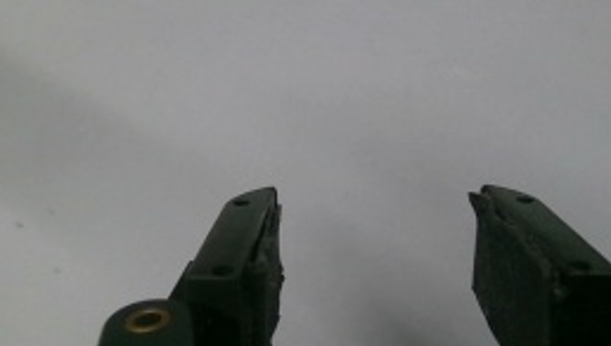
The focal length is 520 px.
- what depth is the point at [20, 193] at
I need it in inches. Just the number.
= 6.6
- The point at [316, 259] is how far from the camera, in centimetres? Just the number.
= 14.4
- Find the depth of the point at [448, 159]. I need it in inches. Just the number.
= 6.1
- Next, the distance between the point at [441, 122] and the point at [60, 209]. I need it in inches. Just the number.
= 4.8
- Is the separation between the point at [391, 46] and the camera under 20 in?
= Yes.
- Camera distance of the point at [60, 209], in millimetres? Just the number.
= 163
